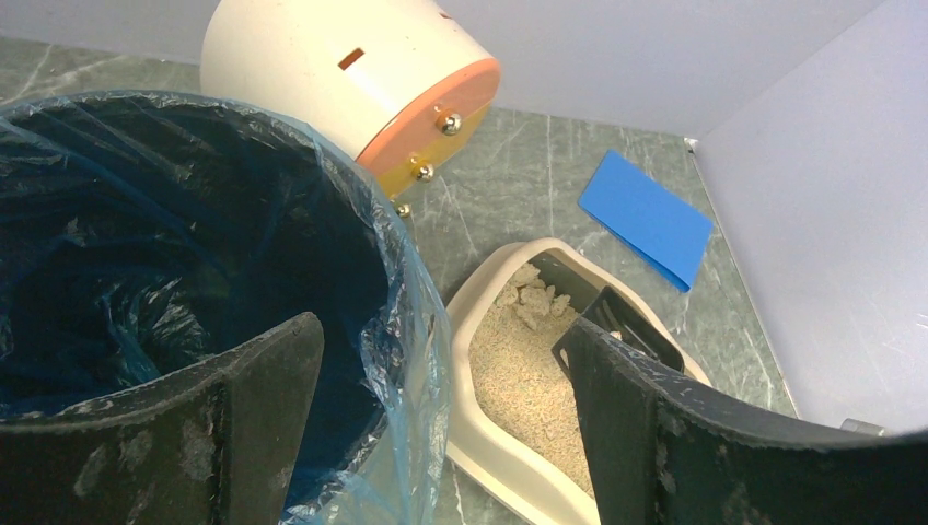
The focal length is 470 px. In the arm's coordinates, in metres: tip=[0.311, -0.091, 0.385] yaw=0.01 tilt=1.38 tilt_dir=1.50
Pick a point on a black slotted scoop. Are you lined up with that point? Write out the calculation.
Black slotted scoop: at (610, 312)
Spot straight below the gripper: (367, 388)
Gap right in the image ≈ 0.295 m
Gap up in the image ≈ 0.145 m
Image right, in the arm's axes = (cos(yaw), sin(yaw)) = (cos(0.01), sin(0.01)) = (1.000, 0.010)
Image up, in the arm's axes = (-sin(yaw), cos(yaw)) = (-0.010, 1.000)
Move = gap right × image right + gap up × image up = 0.295 × (1.000, 0.010) + 0.145 × (-0.010, 1.000) = (0.294, 0.148) m
New position = tip + move = (0.311, -0.091) + (0.294, 0.148) = (0.605, 0.057) m
Distance to move = √(0.294² + 0.148²) = 0.329 m
Lined up (within 0.02 m)? 0.329 ≥ 0.02, so no
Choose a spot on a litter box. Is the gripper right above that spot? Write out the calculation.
Litter box: at (497, 459)
Spot straight below the gripper: (367, 388)
Gap right in the image ≈ 0.170 m
Gap up in the image ≈ -0.012 m
Image right, in the arm's axes = (cos(yaw), sin(yaw)) = (cos(0.01), sin(0.01)) = (1.000, 0.010)
Image up, in the arm's axes = (-sin(yaw), cos(yaw)) = (-0.010, 1.000)
Move = gap right × image right + gap up × image up = 0.170 × (1.000, 0.010) + (-0.012) × (-0.010, 1.000) = (0.170, -0.010) m
New position = tip + move = (0.311, -0.091) + (0.170, -0.010) = (0.481, -0.101) m
Distance to move = √(0.170² + (-0.010)²) = 0.170 m
Lined up (within 0.02 m)? 0.170 ≥ 0.02, so no
